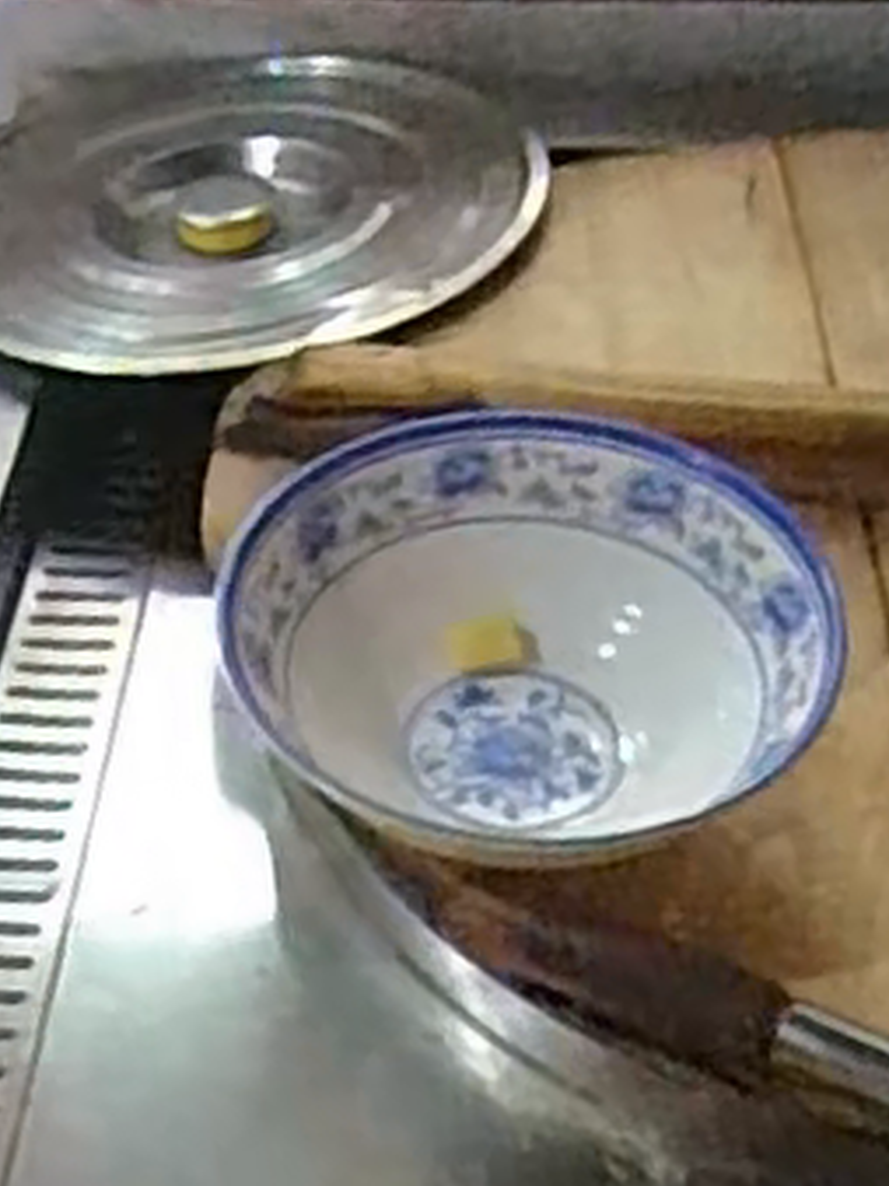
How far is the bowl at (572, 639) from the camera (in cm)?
65.9
